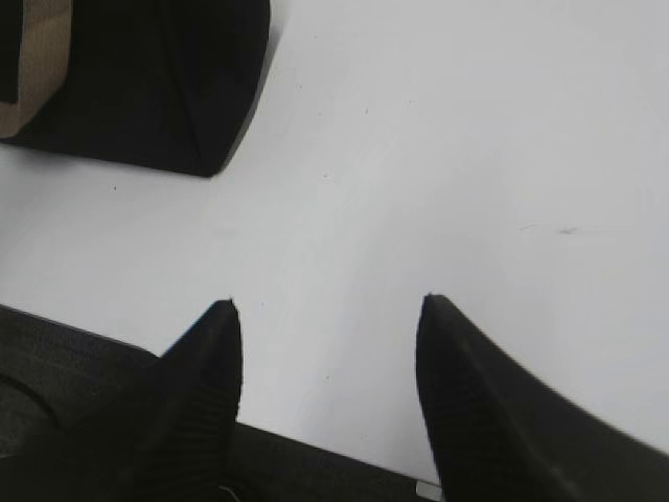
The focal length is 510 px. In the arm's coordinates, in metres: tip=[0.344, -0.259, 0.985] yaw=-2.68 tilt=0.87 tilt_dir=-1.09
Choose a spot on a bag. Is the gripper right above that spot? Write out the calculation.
Bag: at (157, 94)
Spot straight below the gripper: (333, 420)
Error right in the image ≈ -0.104 m
Error up in the image ≈ 0.180 m
Image right, in the arm's axes = (cos(yaw), sin(yaw)) = (cos(-2.68), sin(-2.68)) = (-0.895, -0.445)
Image up, in the arm's axes = (-sin(yaw), cos(yaw)) = (0.445, -0.895)
Move = error right × image right + error up × image up = -0.104 × (-0.895, -0.445) + 0.180 × (0.445, -0.895) = (0.173, -0.115) m
New position = tip + move = (0.344, -0.259) + (0.173, -0.115) = (0.517, -0.374) m
Length of the move = √(0.173² + (-0.115)²) = 0.208 m
Lined up (within 0.02 m)? 0.208 ≥ 0.02, so no
